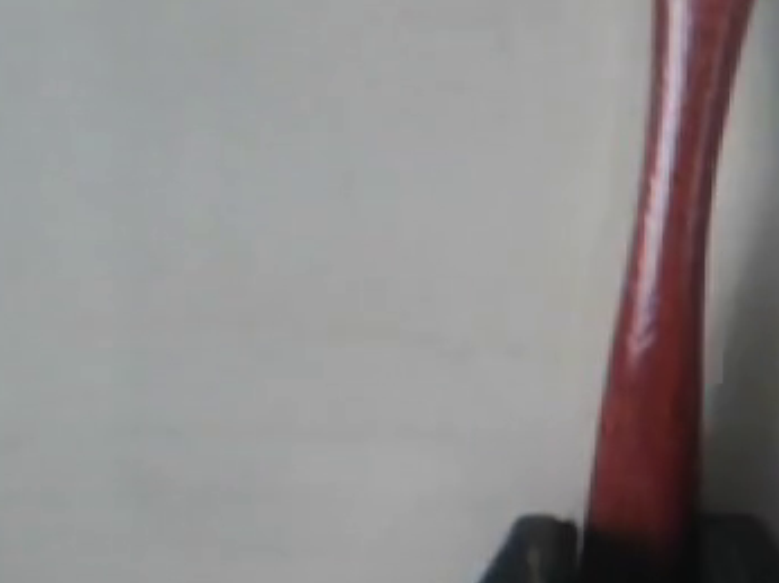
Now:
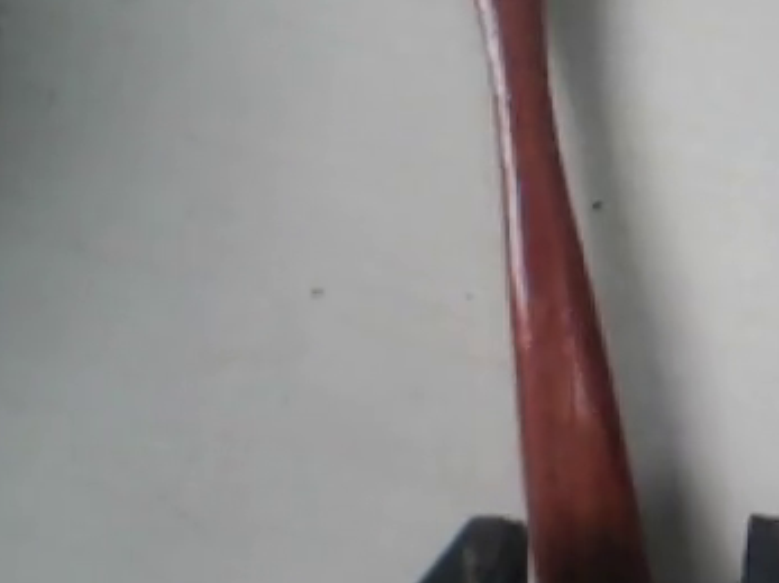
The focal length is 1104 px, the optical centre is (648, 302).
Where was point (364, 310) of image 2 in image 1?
out of view
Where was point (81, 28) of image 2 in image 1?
out of view
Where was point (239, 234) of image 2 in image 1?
out of view
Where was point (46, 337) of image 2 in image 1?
out of view
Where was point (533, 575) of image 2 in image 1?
on the gripper
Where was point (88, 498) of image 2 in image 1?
out of view
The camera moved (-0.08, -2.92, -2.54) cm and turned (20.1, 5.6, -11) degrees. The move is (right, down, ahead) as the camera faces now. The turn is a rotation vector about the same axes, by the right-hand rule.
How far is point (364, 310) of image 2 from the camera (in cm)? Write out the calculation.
Match in image 1: out of view, so can't triangulate
Depth ~ 14.4 cm
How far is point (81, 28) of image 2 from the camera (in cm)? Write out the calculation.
Match in image 1: out of view, so can't triangulate
Depth ~ 14.2 cm
